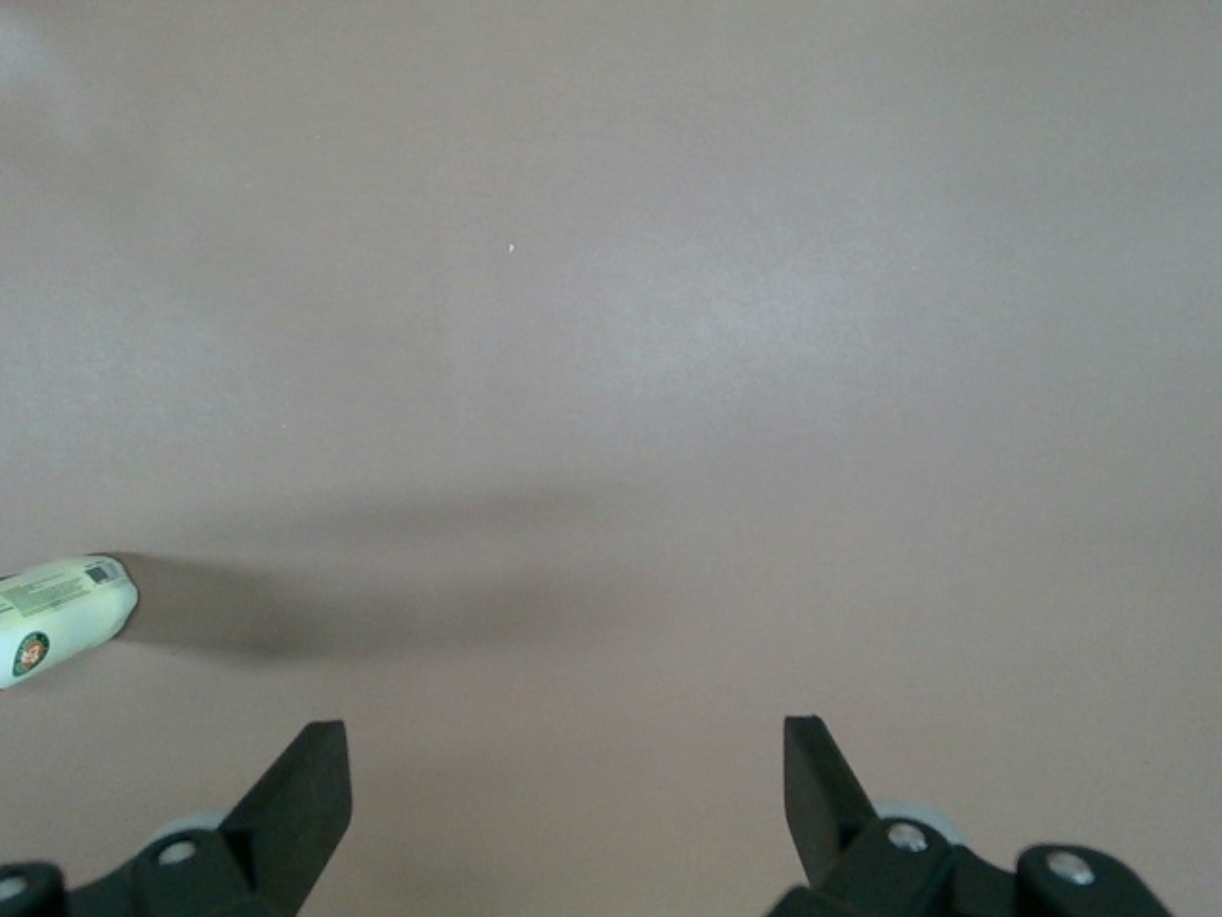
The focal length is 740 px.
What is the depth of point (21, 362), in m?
0.58
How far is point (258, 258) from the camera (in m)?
0.57
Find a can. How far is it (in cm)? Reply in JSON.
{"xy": [56, 614], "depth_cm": 50.4}
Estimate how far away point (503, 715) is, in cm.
60.8
